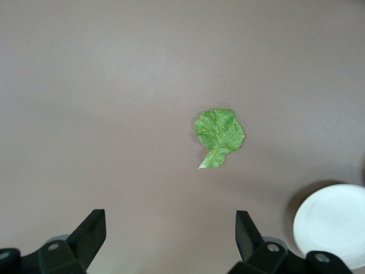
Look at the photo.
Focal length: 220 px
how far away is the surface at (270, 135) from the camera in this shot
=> around 22.2 in
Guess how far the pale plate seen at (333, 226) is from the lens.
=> around 22.2 in
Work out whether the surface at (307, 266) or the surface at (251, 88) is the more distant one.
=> the surface at (251, 88)
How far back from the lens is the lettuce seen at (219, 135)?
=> around 22.5 in
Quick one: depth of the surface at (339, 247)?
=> around 22.5 in
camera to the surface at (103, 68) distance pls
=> around 23.5 in
